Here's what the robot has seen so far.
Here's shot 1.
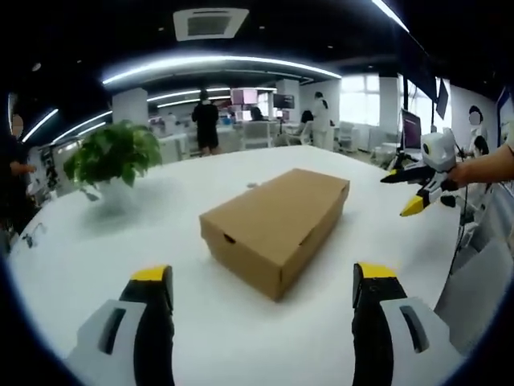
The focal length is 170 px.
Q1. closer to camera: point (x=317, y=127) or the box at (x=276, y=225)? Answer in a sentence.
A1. Out of point (x=317, y=127) and the box at (x=276, y=225), closest to the camera is the box at (x=276, y=225).

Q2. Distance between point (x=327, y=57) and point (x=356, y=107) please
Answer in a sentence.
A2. Measured point to point, point (x=327, y=57) and point (x=356, y=107) are 183 cm apart.

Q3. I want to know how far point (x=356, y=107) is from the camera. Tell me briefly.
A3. Point (x=356, y=107) lies at roughly 428 cm from the camera.

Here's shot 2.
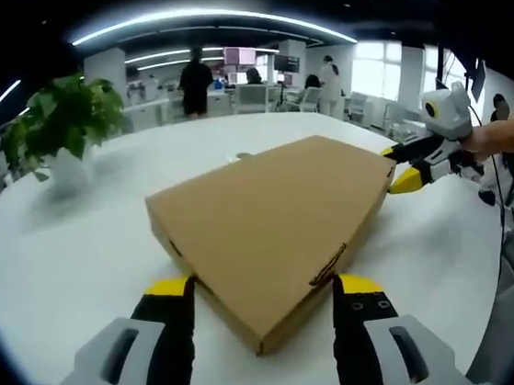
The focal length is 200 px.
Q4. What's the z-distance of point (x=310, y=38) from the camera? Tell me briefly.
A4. The camera sees point (x=310, y=38) at a depth of 452 cm.

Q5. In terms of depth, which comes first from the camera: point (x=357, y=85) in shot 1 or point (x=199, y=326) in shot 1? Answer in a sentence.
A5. Between point (x=357, y=85) in shot 1 and point (x=199, y=326) in shot 1, the lens is nearest to point (x=199, y=326) in shot 1.

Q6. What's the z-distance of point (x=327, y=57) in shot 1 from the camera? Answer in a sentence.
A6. Along the camera's viewing axis, point (x=327, y=57) in shot 1 is 351 cm out.

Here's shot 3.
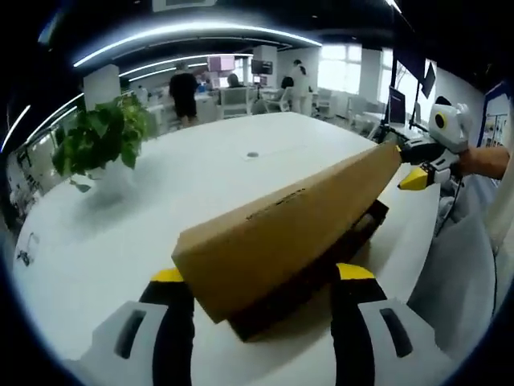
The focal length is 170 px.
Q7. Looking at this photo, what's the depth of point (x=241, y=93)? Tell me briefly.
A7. Point (x=241, y=93) has a depth from the camera of 238 cm.

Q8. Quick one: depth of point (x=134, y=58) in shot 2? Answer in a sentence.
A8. The distance from the camera to point (x=134, y=58) in shot 2 is 384 cm.

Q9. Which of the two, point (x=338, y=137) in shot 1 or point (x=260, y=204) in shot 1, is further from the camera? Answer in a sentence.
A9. Between point (x=338, y=137) in shot 1 and point (x=260, y=204) in shot 1, the more distant from the lens is point (x=338, y=137) in shot 1.

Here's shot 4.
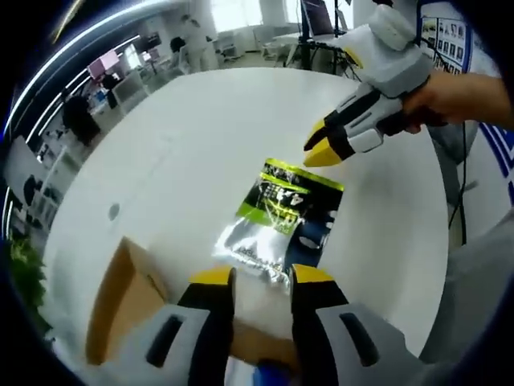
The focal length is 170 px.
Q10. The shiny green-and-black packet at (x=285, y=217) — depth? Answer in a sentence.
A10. From the viewpoint of this photo, the shiny green-and-black packet at (x=285, y=217) is 21 cm away.

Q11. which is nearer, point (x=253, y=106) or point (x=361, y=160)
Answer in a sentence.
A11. Of point (x=253, y=106) and point (x=361, y=160), the shallower in depth is point (x=361, y=160).

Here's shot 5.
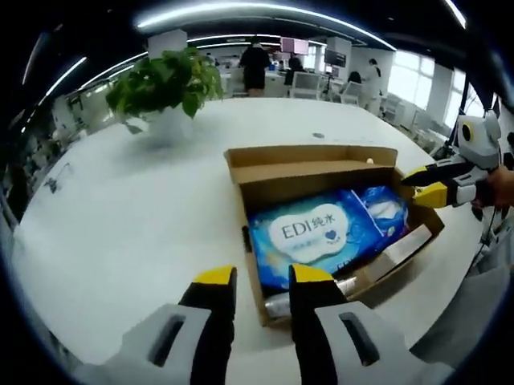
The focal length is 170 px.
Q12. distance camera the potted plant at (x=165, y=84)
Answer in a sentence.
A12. From the viewpoint of this photo, the potted plant at (x=165, y=84) is 30 cm away.

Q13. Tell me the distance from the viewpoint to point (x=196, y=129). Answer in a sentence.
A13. From the look of it, point (x=196, y=129) is 54 cm from the camera.

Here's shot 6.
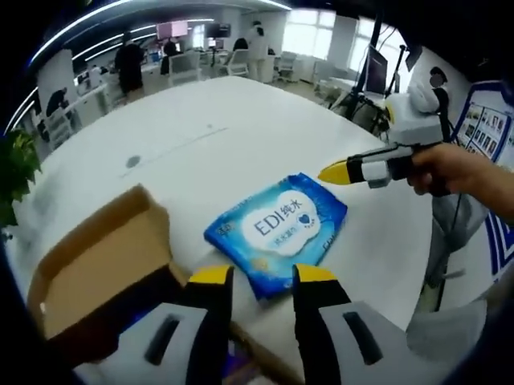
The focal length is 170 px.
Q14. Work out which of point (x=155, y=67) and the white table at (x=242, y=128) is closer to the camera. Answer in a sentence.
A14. Between point (x=155, y=67) and the white table at (x=242, y=128), the lens is nearest to the white table at (x=242, y=128).

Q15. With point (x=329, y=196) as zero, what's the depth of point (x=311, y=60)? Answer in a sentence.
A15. The depth offset of point (x=311, y=60) relative to point (x=329, y=196) is 320 cm.

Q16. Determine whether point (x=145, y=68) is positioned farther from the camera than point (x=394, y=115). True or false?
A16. true

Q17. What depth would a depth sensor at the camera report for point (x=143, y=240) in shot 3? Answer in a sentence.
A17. Looking through the camera, point (x=143, y=240) in shot 3 is about 28 cm away.

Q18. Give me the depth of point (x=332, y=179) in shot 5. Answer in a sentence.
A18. Point (x=332, y=179) in shot 5 appears at a camera distance of 23 cm.

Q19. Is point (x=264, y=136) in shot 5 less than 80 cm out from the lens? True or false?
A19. true

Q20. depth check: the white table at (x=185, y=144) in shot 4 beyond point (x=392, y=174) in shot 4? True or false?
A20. true

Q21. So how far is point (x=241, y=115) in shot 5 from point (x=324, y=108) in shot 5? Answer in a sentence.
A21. A string stretched from point (x=241, y=115) in shot 5 to point (x=324, y=108) in shot 5 would measure 48 cm.

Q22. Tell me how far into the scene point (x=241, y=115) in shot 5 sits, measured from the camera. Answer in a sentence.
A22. Relative to the camera, point (x=241, y=115) in shot 5 sits at a depth of 66 cm.

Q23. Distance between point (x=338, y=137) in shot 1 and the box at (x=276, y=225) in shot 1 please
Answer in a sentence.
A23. The segment joining point (x=338, y=137) in shot 1 and the box at (x=276, y=225) in shot 1 has a length of 483 cm.

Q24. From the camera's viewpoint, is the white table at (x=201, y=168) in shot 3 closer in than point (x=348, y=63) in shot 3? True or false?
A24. true

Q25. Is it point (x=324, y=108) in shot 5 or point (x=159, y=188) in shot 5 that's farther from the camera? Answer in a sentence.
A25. From the camera's viewpoint, the farther of point (x=324, y=108) in shot 5 and point (x=159, y=188) in shot 5 is point (x=324, y=108) in shot 5.

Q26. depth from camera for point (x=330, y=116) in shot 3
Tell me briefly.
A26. Point (x=330, y=116) in shot 3 is at a depth of 438 cm.

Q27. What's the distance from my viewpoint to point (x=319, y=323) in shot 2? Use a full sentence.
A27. The camera's distance to point (x=319, y=323) in shot 2 comes out to 14 cm.

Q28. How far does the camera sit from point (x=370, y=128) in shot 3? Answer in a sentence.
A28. Looking through the camera, point (x=370, y=128) in shot 3 is about 207 cm away.

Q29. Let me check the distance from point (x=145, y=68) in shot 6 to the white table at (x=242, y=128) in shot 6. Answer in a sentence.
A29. The direct distance between point (x=145, y=68) in shot 6 and the white table at (x=242, y=128) in shot 6 works out to 292 cm.

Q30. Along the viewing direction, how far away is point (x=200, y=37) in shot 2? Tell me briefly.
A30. The depth of point (x=200, y=37) in shot 2 is 411 cm.

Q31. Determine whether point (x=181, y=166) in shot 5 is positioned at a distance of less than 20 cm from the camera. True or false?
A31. false

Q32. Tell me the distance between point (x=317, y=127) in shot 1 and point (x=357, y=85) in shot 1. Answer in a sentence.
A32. distance from point (x=317, y=127) in shot 1 to point (x=357, y=85) in shot 1 is roughly 272 cm

